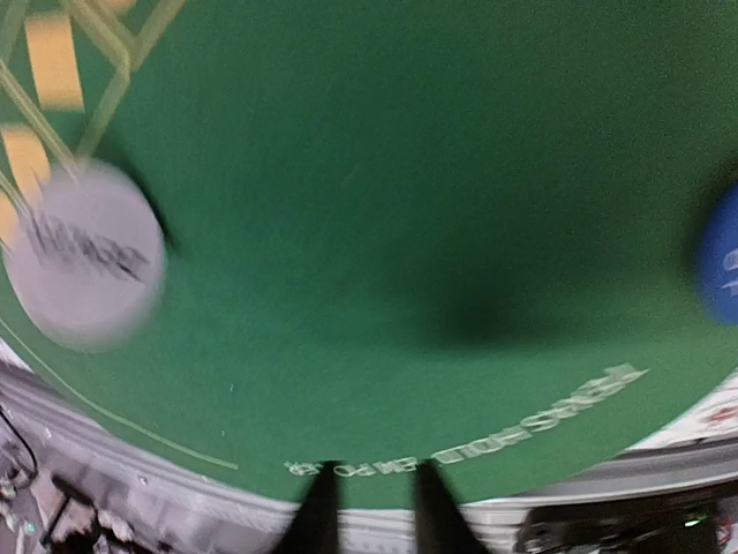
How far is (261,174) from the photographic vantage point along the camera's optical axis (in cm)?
8.8

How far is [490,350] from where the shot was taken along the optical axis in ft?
0.349

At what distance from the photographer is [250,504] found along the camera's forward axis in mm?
241

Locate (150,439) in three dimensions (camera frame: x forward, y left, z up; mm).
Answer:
(207, 139, -103)

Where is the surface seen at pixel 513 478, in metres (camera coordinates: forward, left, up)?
(0.148, -0.062, -0.089)

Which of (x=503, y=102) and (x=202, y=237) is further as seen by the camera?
(x=202, y=237)

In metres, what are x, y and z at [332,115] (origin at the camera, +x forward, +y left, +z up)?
(0.077, 0.008, 0.033)

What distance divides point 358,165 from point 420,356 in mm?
59

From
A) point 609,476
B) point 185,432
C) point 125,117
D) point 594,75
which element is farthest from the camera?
point 185,432

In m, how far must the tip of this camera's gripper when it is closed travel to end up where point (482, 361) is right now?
0.044

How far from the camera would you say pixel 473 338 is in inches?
4.15

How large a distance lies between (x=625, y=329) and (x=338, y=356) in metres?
0.086

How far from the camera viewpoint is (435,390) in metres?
0.121

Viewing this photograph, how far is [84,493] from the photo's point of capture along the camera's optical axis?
0.561 metres

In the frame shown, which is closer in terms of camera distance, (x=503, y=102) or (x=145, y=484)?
(x=503, y=102)

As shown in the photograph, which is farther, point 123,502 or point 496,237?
point 123,502

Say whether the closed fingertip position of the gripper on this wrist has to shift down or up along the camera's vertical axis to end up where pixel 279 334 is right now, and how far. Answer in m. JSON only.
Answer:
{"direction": "up", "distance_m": 0.034}

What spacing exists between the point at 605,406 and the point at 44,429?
519 millimetres

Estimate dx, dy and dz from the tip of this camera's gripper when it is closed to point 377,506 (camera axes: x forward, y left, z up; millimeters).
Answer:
(94, -2, -72)

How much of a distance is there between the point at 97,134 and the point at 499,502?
0.229 metres

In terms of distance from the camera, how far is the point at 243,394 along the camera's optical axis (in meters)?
0.145

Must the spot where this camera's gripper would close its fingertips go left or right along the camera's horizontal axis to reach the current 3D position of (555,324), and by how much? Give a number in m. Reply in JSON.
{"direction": "right", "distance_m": 0.048}

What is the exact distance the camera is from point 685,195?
0.069 metres

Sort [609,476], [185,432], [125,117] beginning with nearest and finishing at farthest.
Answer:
[125,117] → [609,476] → [185,432]

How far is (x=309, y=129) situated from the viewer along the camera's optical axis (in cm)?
8.0

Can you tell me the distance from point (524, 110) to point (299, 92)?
46mm
